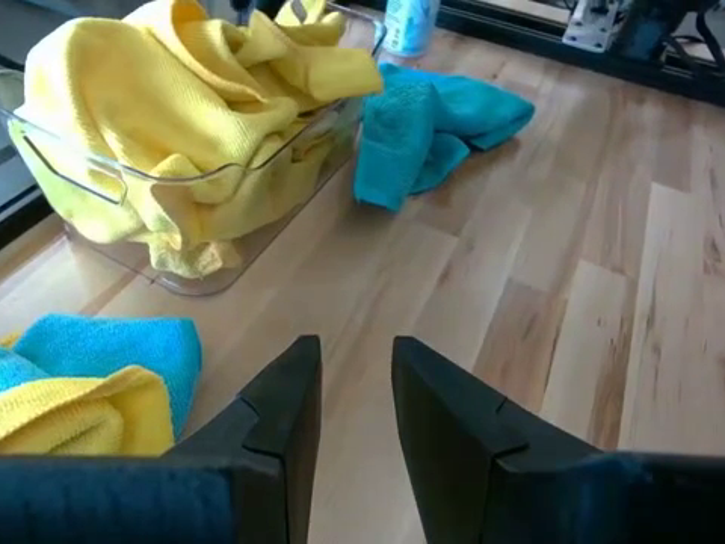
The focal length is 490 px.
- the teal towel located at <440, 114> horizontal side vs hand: Right
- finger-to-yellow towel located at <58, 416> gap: 15.7 centimeters
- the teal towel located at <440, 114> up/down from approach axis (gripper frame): 4.4 centimeters up
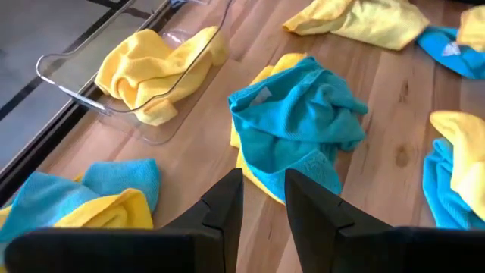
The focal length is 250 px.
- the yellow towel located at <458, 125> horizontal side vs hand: Right
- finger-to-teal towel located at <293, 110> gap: 21.6 centimeters
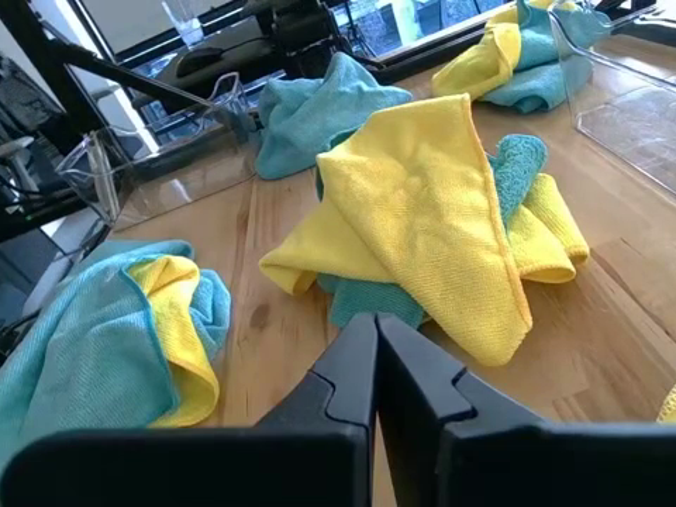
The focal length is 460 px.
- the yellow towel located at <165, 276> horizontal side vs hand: Left
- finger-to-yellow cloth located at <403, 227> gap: 18.7 centimeters
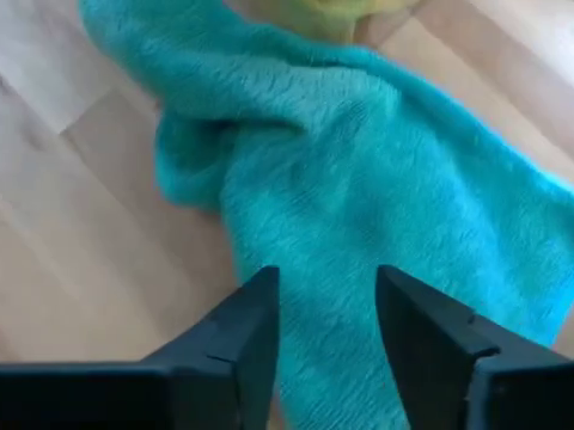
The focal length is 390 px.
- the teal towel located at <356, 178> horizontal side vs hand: Right
